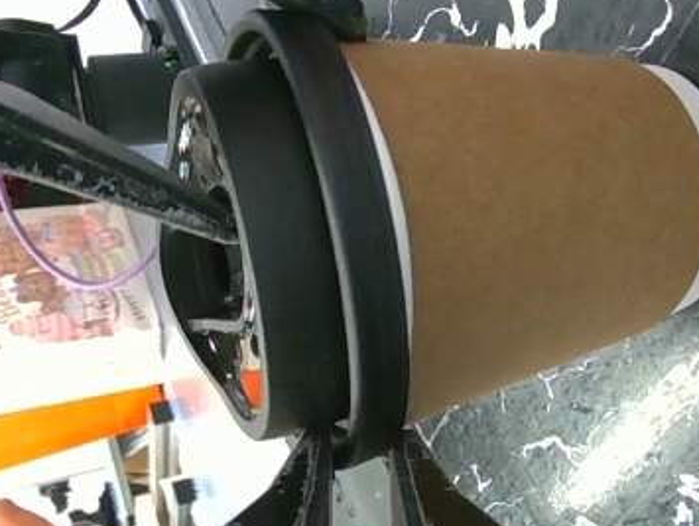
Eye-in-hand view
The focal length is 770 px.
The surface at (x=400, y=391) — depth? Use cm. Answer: 12.3 cm
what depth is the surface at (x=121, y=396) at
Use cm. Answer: 98.2 cm
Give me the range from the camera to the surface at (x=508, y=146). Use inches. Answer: 5.1 in
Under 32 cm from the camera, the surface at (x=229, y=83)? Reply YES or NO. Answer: YES
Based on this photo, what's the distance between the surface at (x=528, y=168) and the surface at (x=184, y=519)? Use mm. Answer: 847 mm
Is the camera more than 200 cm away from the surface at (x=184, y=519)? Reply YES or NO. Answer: NO
